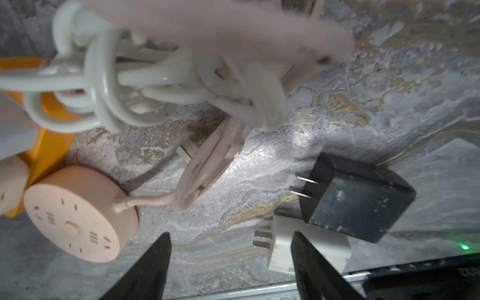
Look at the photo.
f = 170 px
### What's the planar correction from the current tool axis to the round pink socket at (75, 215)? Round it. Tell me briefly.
Go 15 centimetres left and 4 centimetres down.

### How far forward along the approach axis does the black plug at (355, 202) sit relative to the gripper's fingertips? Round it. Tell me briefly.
2 centimetres or so.

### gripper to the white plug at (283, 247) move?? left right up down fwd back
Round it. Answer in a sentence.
Move the gripper 4 centimetres right, 4 centimetres down and 3 centimetres forward.

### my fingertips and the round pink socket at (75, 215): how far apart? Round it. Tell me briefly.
approx 17 centimetres

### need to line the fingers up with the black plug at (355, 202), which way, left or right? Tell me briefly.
Right, judging by the image.

